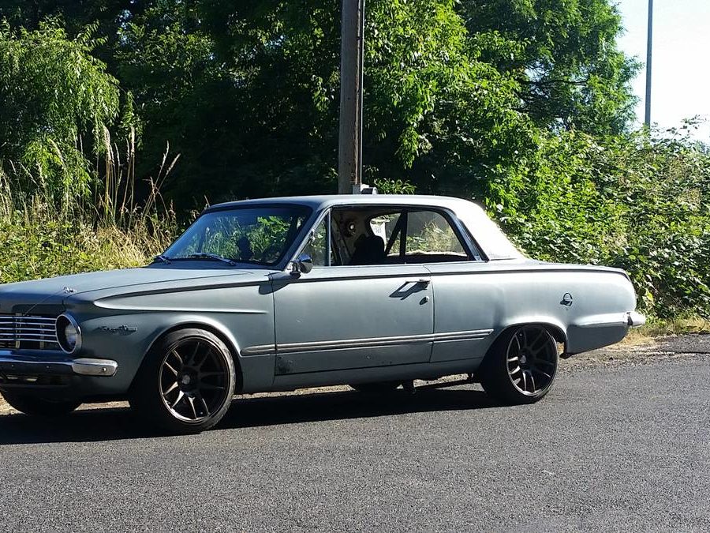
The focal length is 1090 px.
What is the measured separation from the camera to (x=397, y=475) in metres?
5.79

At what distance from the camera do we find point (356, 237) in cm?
802

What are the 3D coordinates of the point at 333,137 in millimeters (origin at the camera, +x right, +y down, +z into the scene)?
(-395, -2352, 19762)

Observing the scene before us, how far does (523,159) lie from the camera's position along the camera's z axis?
19303 mm

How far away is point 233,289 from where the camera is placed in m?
7.07

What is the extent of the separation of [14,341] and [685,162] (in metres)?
25.0

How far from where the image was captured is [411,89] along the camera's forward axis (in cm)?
1778

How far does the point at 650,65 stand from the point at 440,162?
78.3ft

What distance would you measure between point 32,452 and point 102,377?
60cm

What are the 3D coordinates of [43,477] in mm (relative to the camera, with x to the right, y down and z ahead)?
(-1608, 1088, 5591)

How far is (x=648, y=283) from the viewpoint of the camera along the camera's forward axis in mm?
15878

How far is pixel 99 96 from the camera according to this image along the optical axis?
19286mm

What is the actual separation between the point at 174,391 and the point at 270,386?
73 cm

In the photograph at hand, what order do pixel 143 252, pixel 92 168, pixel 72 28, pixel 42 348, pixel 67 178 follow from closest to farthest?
pixel 42 348, pixel 143 252, pixel 67 178, pixel 92 168, pixel 72 28

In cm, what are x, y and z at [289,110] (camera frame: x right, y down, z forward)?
(-124, -297, 2062)

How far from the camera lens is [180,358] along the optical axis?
269 inches

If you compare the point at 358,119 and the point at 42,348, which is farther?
the point at 358,119

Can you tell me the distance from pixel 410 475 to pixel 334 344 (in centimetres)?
178

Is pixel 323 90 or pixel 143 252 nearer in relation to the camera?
pixel 143 252

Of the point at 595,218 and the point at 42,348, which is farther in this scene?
the point at 595,218

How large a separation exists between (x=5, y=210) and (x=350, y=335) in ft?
20.6

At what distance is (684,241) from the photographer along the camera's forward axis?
1739 centimetres

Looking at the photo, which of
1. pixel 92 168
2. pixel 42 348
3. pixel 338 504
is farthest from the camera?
pixel 92 168
